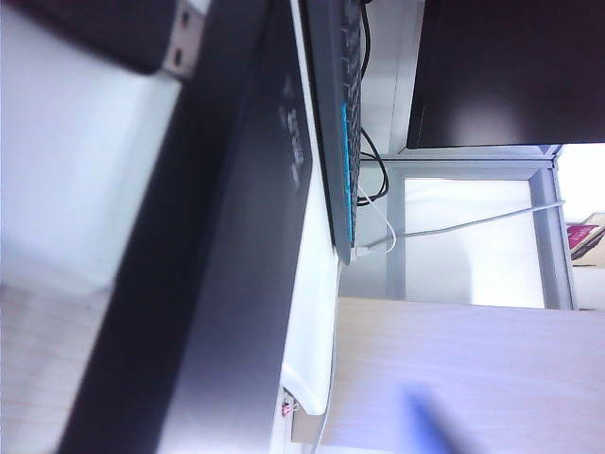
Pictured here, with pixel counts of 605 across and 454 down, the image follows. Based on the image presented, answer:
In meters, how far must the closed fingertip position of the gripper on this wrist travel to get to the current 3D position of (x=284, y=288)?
0.036

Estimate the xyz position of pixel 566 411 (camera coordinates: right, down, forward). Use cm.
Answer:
(32.7, 23.4, 54.8)

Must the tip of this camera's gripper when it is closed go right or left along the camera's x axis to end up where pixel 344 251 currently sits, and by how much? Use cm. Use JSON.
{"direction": "right", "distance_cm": 4.4}

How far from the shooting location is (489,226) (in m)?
0.786

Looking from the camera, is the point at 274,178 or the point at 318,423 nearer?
the point at 274,178

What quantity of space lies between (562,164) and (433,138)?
1.532 ft

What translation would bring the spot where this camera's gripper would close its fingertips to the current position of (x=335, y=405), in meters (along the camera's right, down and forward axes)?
(0.042, 0.201, 0.485)

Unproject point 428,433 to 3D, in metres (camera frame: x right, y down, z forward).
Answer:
(0.152, 0.265, 0.555)

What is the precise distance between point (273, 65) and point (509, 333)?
0.596 meters

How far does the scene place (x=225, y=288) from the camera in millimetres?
75

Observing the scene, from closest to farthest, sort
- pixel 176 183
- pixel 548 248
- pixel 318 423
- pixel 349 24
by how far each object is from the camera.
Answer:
1. pixel 176 183
2. pixel 349 24
3. pixel 318 423
4. pixel 548 248

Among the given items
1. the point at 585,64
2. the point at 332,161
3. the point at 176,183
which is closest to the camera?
the point at 176,183

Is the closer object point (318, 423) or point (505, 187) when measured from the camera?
point (318, 423)

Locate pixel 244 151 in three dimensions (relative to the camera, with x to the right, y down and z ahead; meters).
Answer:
(-0.013, -0.015, 0.081)

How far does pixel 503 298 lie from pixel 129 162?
768 millimetres

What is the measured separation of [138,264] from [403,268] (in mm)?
730

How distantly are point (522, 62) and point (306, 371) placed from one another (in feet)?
1.331

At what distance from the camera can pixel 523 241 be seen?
0.769 metres

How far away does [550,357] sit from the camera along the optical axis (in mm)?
575

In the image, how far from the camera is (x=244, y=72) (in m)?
0.084

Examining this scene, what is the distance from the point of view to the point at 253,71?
8.6 centimetres

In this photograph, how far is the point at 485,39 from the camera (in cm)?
44.5

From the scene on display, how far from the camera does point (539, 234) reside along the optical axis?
766mm

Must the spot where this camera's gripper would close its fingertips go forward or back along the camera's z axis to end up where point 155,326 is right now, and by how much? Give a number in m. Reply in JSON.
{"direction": "back", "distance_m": 0.032}

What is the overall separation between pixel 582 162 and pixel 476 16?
613 millimetres

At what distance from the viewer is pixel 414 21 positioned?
54.7 centimetres

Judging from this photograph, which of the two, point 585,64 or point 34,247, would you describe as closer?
point 34,247
